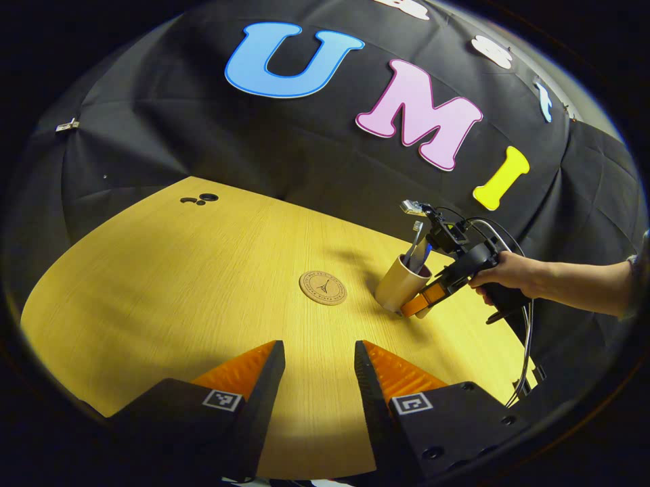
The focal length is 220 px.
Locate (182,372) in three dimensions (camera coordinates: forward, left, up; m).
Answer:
(0.159, 0.158, -0.160)

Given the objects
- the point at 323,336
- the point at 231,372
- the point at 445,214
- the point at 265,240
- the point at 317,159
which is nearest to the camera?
the point at 231,372

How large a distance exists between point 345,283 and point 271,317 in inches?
7.50

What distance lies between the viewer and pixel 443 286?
31.2 centimetres

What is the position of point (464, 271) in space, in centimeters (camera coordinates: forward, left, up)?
(27.7, -21.2, -4.7)

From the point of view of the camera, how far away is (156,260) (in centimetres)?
27.9

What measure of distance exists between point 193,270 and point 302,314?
195 millimetres

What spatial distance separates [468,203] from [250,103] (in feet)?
2.594

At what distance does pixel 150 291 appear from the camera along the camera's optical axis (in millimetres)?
228

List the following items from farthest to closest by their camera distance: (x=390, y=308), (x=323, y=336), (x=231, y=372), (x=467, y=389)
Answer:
(x=390, y=308) → (x=323, y=336) → (x=231, y=372) → (x=467, y=389)

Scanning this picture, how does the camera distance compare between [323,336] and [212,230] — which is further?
[212,230]

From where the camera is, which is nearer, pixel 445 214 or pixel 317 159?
pixel 317 159

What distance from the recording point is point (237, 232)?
1.469 feet

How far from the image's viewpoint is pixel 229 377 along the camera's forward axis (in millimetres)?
88

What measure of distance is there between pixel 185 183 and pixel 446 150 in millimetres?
812

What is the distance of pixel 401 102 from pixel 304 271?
560 mm

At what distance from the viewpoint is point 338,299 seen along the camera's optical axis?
377mm

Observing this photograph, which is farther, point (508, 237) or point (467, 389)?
point (508, 237)

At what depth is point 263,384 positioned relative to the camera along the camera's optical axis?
0.085 m

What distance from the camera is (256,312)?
288 mm

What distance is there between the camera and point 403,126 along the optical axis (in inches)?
19.53

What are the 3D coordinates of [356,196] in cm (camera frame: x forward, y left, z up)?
(66.6, -9.9, 16.9)

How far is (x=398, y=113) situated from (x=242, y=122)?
422mm
